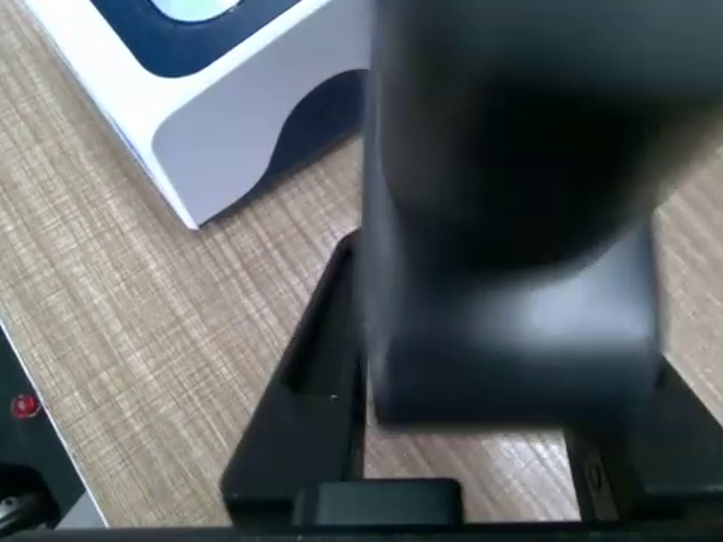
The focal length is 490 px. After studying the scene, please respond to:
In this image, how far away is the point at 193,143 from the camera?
0.436ft

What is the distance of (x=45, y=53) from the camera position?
18.7 cm

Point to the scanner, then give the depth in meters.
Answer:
(214, 91), 0.124 meters

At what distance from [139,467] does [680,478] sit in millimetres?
140

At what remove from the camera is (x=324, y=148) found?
0.174m

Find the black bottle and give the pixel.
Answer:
(508, 226)

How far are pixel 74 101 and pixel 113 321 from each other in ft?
0.268

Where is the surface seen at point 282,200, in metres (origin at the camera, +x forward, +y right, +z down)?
(0.172, -0.027, -0.024)

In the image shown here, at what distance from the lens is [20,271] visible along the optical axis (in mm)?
166

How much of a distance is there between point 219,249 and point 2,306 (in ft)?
0.221

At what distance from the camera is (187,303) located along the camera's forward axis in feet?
0.533

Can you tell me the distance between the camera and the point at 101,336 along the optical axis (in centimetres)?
16.0

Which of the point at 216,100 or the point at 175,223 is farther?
the point at 175,223

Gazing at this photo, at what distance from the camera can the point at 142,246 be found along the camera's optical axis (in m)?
0.168

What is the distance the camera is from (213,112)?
0.424ft

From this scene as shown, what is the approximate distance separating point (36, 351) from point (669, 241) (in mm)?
212

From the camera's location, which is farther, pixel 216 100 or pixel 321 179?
pixel 321 179

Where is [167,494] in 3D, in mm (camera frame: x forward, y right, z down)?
(146, -55, 64)
